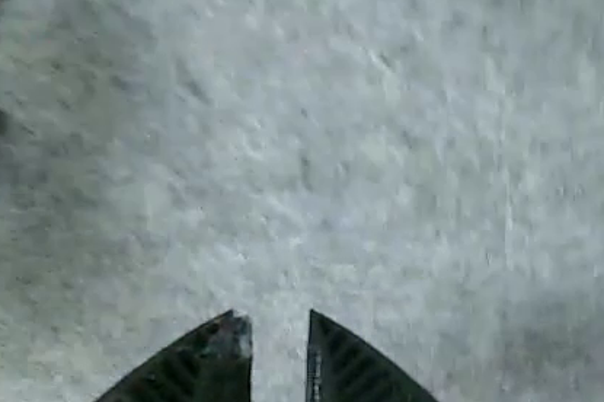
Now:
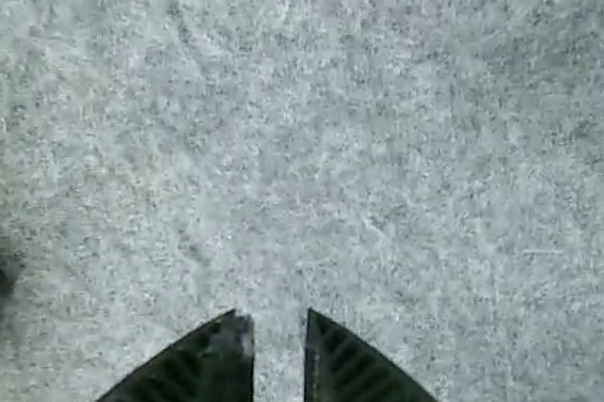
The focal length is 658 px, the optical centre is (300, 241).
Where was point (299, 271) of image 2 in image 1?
[301, 109]
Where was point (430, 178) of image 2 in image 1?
[440, 8]
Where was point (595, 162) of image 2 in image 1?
out of view
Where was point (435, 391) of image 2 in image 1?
[435, 232]
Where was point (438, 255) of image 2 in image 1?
[445, 93]
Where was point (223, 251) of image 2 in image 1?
[223, 87]
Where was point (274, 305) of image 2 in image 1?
[276, 145]
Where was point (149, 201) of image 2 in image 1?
[145, 32]
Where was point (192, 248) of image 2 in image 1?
[191, 84]
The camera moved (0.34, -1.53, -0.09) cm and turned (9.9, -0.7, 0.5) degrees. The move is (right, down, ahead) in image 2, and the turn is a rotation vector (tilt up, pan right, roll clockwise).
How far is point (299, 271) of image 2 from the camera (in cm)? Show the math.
Same point in image 1: (301, 109)
Lens distortion: small
With the camera's turn undone = (301, 109) rotated by (-9.9, 0.7, -0.5) degrees = (308, 224)
Parallax in y = 224 - 271 = -47 px
Pixels from centre = 224 - 241 = -17 px
Depth = (focal length · move down - pixels from centre · move ahead) / parallax = (658 · (-1.53) - (-17) · (-0.09)) / (-47) = (-1006.74 - 1.53) / (-47) = -1008.27 / (-47) = 21.5 cm
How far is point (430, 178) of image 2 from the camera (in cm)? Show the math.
Same point in image 1: (440, 8)
Lens distortion: small
With the camera's turn undone = (440, 8) rotated by (-9.9, 0.7, -0.5) degrees = (441, 128)
Parallax in y = 128 - 178 = -50 px
Pixels from centre = 128 - 241 = -113 px
Depth = (focal length · move down - pixels from centre · move ahead) / parallax = (658 · (-1.53) - (-113) · (-0.09)) / (-50) = (-1006.74 - 10.17) / (-50) = -1016.91 / (-50) = 20.3 cm
